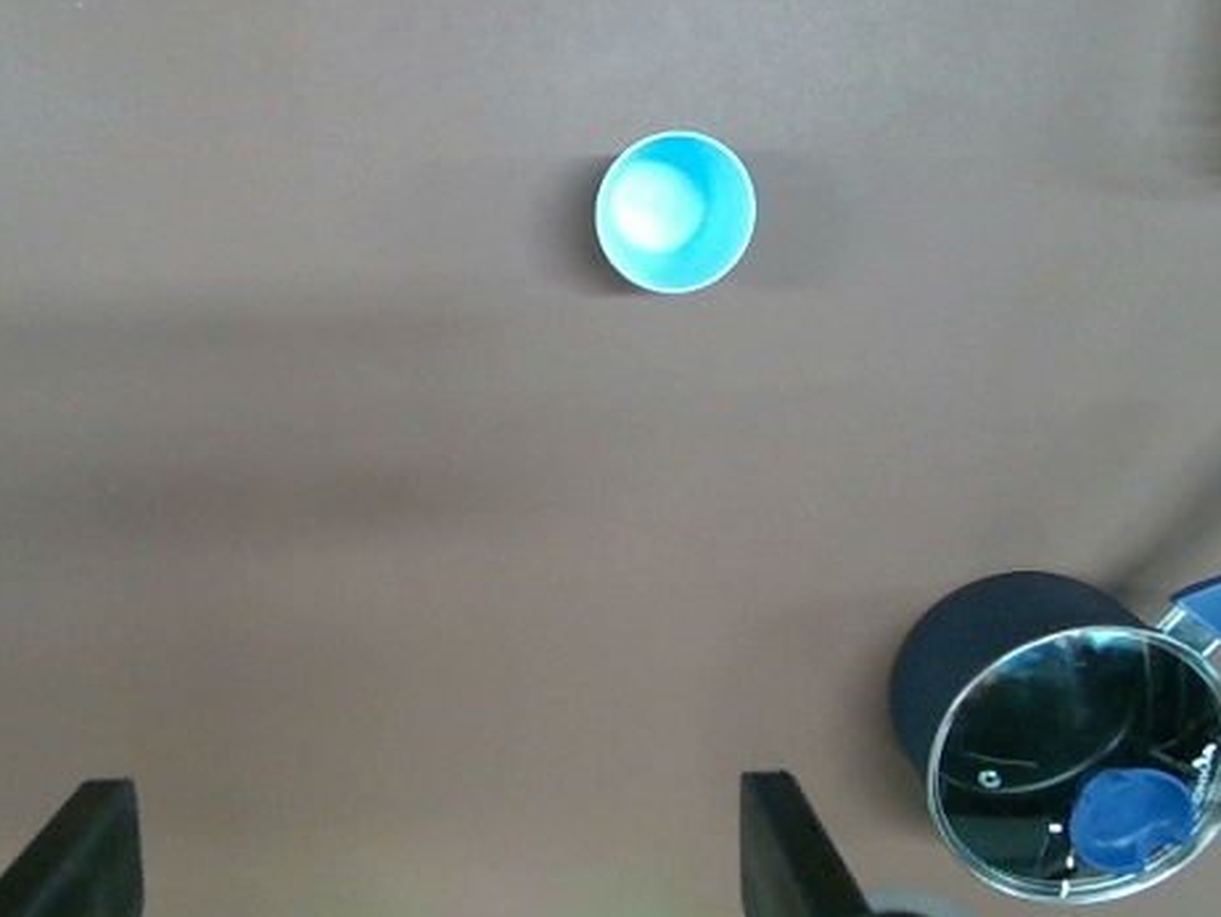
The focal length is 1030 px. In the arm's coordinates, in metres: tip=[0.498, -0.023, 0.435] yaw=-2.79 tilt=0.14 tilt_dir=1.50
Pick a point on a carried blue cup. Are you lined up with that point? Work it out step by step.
Carried blue cup: pixel (677, 202)
Going straight down, the gripper lands at: (526, 339)
Offset right in the image ≈ 0.082 m
Offset up in the image ≈ 0.076 m
Image right, in the arm's axes = (cos(yaw), sin(yaw)) = (cos(-2.79), sin(-2.79)) = (-0.939, -0.344)
Image up, in the arm's axes = (-sin(yaw), cos(yaw)) = (0.344, -0.939)
Move = offset right · image right + offset up · image up = 0.082 · (-0.939, -0.344) + 0.076 · (0.344, -0.939) = (-0.051, -0.100) m
Target = tip + move = (0.498, -0.023) + (-0.051, -0.100) = (0.447, -0.123) m
Length of the move = √((-0.051)² + (-0.100)²) = 0.112 m
Lined up (within 0.02 m)? 0.112 ≥ 0.02, so no
